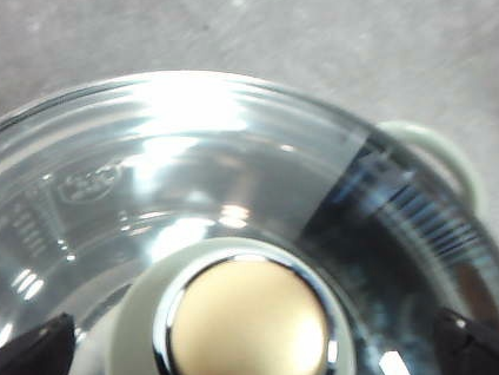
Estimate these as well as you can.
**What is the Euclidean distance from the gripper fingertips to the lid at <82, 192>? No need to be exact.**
Close to 12 cm.

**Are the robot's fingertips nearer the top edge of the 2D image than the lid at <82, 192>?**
No.

